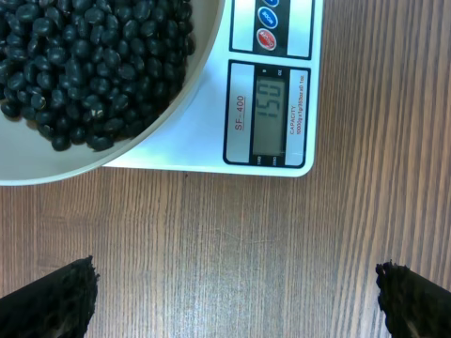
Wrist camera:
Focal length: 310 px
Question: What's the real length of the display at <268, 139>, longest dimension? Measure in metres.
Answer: 0.051 m

